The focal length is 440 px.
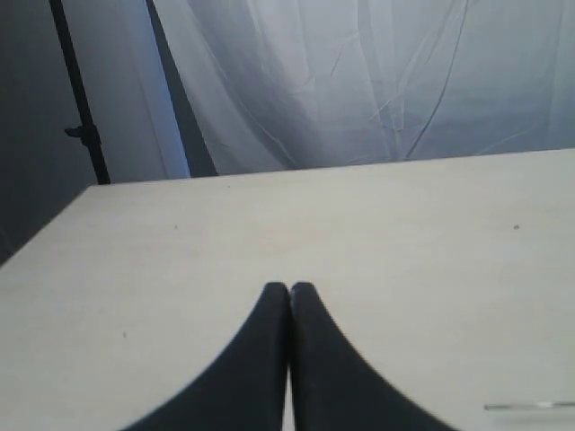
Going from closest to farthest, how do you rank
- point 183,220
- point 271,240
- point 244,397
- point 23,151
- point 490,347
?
1. point 244,397
2. point 490,347
3. point 271,240
4. point 183,220
5. point 23,151

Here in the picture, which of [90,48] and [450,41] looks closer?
[450,41]

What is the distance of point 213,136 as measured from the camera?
3.201ft

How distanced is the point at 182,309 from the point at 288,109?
0.52m

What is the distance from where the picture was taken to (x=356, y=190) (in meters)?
0.61

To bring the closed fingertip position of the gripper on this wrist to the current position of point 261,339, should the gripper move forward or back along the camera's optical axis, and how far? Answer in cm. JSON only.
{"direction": "back", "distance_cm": 3.4}

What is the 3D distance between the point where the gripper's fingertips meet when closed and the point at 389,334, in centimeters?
28.2

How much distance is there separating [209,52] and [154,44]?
12.7 cm

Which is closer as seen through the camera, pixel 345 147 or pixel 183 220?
pixel 183 220

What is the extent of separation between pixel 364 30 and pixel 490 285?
0.49 metres

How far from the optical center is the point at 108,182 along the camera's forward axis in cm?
87.2

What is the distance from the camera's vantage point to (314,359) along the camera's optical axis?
7.9 centimetres

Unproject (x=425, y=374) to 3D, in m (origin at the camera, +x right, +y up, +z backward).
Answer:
(0.105, -0.135, -0.335)

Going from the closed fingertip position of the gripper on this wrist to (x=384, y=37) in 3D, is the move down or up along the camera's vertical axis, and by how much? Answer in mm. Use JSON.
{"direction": "up", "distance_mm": 294}

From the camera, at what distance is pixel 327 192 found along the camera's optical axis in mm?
620

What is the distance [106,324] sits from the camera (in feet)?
1.42

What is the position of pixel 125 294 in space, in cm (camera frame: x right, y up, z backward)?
(-17.0, -10.5, -47.2)

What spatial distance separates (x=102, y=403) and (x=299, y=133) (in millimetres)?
629

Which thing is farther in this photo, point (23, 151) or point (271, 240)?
point (23, 151)

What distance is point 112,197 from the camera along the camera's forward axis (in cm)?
70.1

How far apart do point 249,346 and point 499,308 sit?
36.4 centimetres

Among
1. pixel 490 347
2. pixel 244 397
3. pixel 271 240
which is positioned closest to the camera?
pixel 244 397

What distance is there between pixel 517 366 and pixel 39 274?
0.50 metres

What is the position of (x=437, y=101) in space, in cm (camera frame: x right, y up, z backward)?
(26.6, 16.5, -77.8)

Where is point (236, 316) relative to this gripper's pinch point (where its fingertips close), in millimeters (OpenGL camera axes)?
(-48, -83, -299)

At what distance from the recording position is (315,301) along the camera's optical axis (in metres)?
0.10

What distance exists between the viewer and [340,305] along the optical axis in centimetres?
41.4
